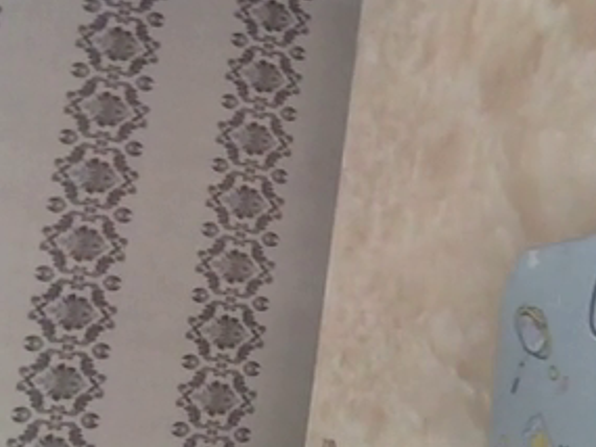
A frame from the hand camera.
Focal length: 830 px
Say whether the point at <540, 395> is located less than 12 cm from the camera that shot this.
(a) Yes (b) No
b
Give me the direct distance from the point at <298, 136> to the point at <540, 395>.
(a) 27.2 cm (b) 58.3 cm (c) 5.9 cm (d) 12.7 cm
b
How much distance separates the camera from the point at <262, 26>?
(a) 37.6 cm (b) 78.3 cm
b
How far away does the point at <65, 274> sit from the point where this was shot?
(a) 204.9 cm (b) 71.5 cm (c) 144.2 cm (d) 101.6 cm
b
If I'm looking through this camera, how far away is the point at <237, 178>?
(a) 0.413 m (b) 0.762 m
b
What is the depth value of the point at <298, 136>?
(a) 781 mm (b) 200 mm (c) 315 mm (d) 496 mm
a
